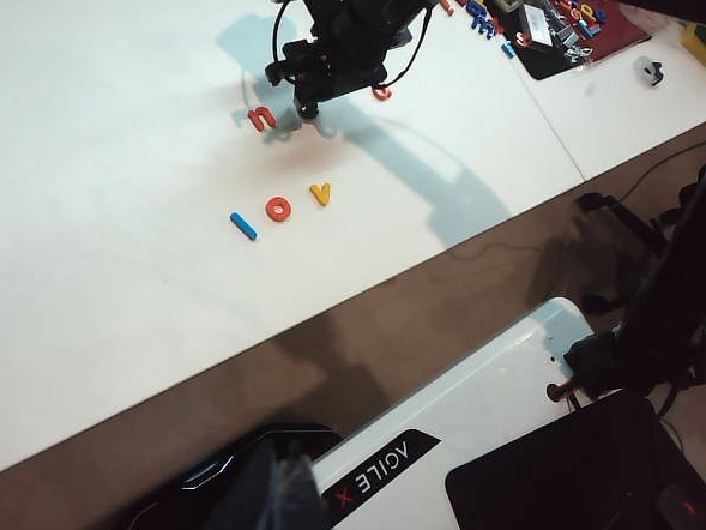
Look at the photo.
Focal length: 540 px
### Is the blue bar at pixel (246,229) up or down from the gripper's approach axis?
down

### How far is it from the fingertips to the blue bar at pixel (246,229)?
430 mm

